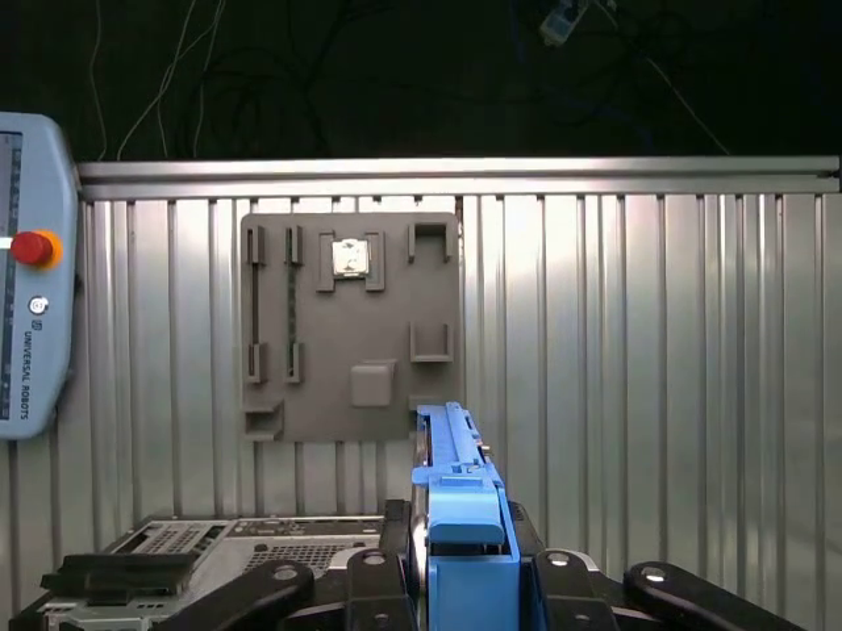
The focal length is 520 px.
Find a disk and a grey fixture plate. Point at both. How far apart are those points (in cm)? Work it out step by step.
Disk: at (454, 488), depth ≈ 13.1 cm
Grey fixture plate: at (349, 330), depth ≈ 50.1 cm
Gap in the image plane ≈ 8.4 cm
Depth gap = 50.1 - 13.1 = 37.0 cm
Total distance = √(gap in the image plane² + depth gap²) = √(8.4² + 37.0²) = 37.9 cm
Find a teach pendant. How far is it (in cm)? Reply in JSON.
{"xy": [26, 263], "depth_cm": 44.8}
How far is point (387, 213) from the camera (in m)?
0.501
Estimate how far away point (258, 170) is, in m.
0.504
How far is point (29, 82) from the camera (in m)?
1.341
